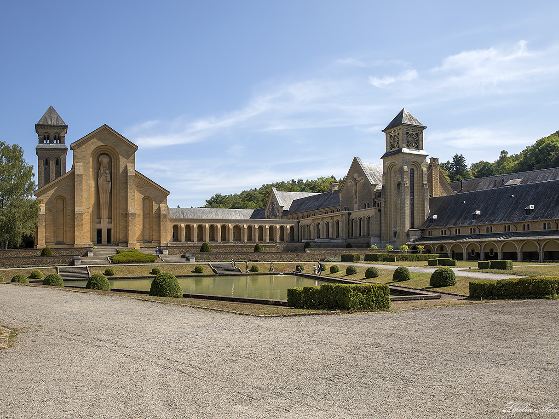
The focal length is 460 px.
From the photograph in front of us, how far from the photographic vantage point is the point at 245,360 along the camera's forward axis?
25.8 ft

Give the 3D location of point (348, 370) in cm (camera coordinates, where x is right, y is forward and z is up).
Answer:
(111, 736, -257)

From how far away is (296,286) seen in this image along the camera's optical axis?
92.9 feet

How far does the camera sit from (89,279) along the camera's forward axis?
846 inches

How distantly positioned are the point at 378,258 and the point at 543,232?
14630mm

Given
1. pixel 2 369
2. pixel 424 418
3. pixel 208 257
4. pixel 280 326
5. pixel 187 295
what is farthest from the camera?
pixel 208 257

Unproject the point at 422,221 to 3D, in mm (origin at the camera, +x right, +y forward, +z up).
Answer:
(17305, 56042, -1510)

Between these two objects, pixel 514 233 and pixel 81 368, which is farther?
pixel 514 233

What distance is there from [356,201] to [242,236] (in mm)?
17845

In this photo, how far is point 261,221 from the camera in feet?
225

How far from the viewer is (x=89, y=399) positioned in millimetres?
6001

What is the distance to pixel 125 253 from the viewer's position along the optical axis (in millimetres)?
40916

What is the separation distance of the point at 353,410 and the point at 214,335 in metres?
4.70

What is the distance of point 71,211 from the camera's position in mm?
48448

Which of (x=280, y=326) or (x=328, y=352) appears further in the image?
(x=280, y=326)

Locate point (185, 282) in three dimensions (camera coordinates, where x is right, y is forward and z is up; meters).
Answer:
(-6.32, 30.65, -4.89)

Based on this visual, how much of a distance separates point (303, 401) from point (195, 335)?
4.29m

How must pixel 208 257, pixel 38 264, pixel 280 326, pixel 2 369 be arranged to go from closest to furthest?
pixel 2 369
pixel 280 326
pixel 38 264
pixel 208 257

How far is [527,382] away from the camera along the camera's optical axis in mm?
6762

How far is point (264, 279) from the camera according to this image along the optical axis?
3258 centimetres

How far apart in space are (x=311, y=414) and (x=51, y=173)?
6848 cm

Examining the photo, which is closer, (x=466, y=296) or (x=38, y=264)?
(x=466, y=296)

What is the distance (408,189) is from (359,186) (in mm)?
10170
